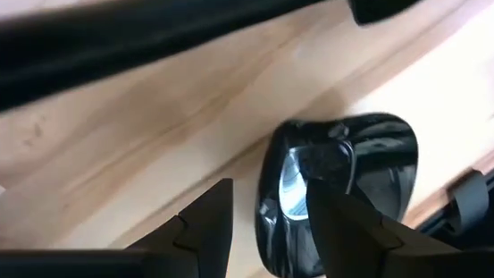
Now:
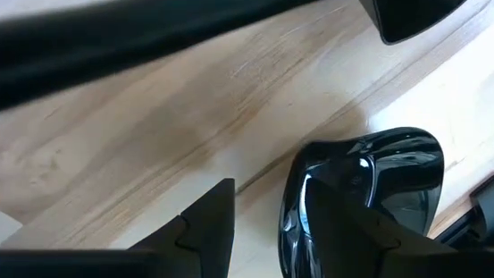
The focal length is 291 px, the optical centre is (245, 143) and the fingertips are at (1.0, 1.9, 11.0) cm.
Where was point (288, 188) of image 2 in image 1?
[265, 170]
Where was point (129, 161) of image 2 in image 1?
[112, 132]
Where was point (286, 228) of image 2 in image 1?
[262, 210]
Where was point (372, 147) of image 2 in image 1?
[349, 132]
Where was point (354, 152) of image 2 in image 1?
[333, 137]
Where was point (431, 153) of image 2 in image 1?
[401, 139]
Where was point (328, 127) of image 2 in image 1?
[308, 109]
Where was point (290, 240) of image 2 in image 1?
[267, 223]
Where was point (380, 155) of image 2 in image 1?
[358, 141]
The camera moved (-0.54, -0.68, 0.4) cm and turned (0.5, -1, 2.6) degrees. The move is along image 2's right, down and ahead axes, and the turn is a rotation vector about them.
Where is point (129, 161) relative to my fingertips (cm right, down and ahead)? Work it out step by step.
Same point in image 1: (112, 132)
Lens distortion: small
Without the rotation = (112, 132) rotated by (-0.5, 1, -2.6) degrees = (118, 140)
Parallax in y = 140 - 161 = -21 px
Pixels from centre = 140 - 143 = -3 px
Depth = (focal length * move down - pixels from centre * move ahead) / parallax = (291 * (-0.68) - (-3) * 0.4) / (-21) = (-197.88 - (-1.2)) / (-21) = -196.68 / (-21) = 9.4 cm
Right of the camera = (x - centre x) * depth / focal length = (129 - 245) * 9.4 / 291 = -3.7 cm
Down from the camera = (y - centre y) * depth / focal length = (161 - 143) * 9.4 / 291 = 0.6 cm
Offset = (right, down, depth) - fingertips = (-3.7, 0.6, 9.4) - (1.0, 1.9, 11.0) = (-4.7, -1.3, -1.6) cm
Between the fingers? no
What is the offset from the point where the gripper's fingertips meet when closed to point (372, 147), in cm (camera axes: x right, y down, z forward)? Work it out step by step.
Same point in image 1: (349, 132)
Lens distortion: small
Without the rotation = (349, 132) rotated by (-0.5, 1, -2.6) degrees = (354, 130)
Parallax in x = 354 - 372 = -18 px
Pixels from centre = 354 - 245 = 109 px
Depth = (focal length * move right - pixels from centre * move ahead) / parallax = (291 * (-0.54) - 109 * 0.4) / (-18) = (-157.14 - 43.6) / (-18) = -200.74 / (-18) = 11.2 cm
Right of the camera = (x - centre x) * depth / focal length = (372 - 245) * 11.2 / 291 = 4.9 cm
Down from the camera = (y - centre y) * depth / focal length = (147 - 143) * 11.2 / 291 = 0.2 cm
Offset = (right, down, depth) - fingertips = (4.9, 0.2, 11.2) - (1.0, 1.9, 11.0) = (3.9, -1.7, 0.2) cm
Between the fingers? maybe
